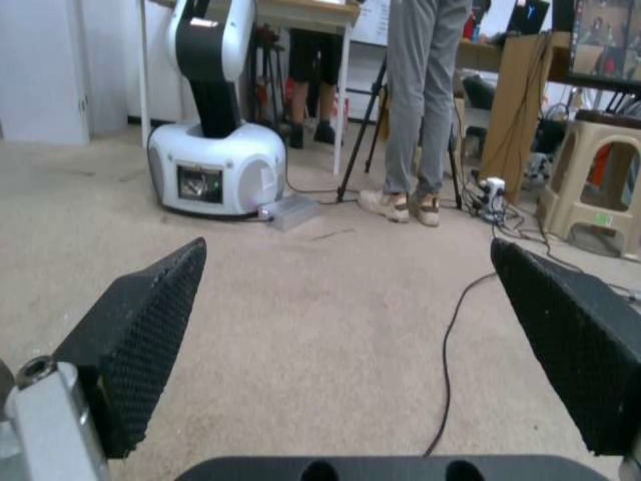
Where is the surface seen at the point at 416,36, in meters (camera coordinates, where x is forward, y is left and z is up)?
(1.250, -0.369, 0.592)

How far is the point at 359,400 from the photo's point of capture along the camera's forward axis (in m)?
0.634

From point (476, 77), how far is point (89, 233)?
2.542 meters

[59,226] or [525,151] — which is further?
[525,151]

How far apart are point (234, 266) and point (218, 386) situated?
1.171 feet

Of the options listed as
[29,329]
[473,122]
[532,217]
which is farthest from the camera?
[473,122]

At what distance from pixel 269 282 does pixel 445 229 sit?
2.777ft

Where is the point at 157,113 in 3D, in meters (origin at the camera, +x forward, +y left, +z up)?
(1.995, 1.007, 0.589)

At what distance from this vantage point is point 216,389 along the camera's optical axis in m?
0.608

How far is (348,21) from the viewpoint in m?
1.565

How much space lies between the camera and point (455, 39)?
1.311 meters

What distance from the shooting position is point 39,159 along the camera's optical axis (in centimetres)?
136.7

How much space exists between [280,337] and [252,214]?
0.547 m

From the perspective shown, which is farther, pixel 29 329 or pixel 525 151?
pixel 525 151

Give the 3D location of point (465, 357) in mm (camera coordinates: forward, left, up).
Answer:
(775, -347, -210)

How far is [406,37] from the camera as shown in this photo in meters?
1.258

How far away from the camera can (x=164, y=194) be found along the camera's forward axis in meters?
1.099

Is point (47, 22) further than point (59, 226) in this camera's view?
Yes

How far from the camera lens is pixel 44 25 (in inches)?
54.22

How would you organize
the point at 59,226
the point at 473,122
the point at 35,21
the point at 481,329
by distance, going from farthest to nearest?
the point at 473,122 > the point at 35,21 > the point at 59,226 > the point at 481,329

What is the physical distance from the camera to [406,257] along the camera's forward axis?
3.720 feet

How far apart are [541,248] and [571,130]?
0.499m

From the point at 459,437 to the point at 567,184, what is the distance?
4.245 feet
